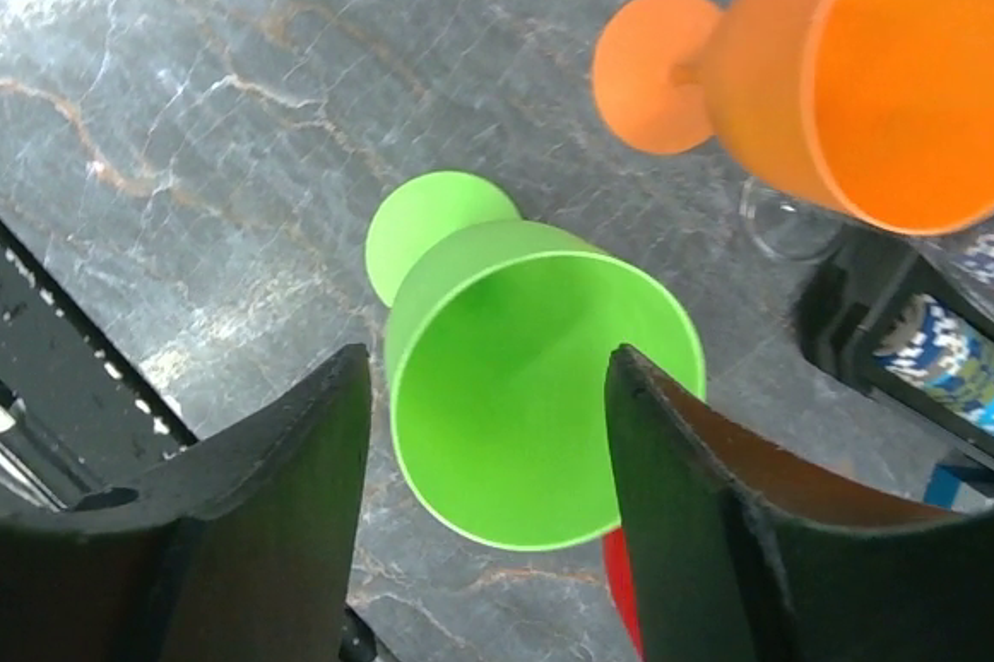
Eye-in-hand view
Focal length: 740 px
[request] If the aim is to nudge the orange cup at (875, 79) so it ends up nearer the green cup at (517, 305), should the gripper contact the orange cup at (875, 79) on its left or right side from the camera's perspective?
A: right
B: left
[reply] A: right
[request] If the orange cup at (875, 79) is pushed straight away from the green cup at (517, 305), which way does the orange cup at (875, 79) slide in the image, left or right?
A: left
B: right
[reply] B: right
